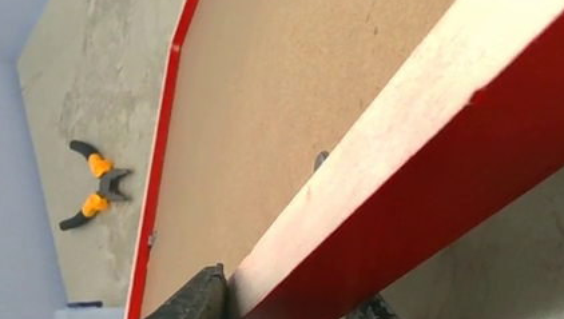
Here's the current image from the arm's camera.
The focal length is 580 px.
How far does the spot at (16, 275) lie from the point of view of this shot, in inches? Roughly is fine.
26 inches.
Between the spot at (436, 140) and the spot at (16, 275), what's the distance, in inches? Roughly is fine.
27 inches.
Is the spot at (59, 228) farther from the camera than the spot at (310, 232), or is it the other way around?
The spot at (59, 228).
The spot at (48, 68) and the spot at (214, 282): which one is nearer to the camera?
The spot at (214, 282).
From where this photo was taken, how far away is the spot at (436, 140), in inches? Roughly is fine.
3 inches.
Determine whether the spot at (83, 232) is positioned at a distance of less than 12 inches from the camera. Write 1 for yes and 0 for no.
0
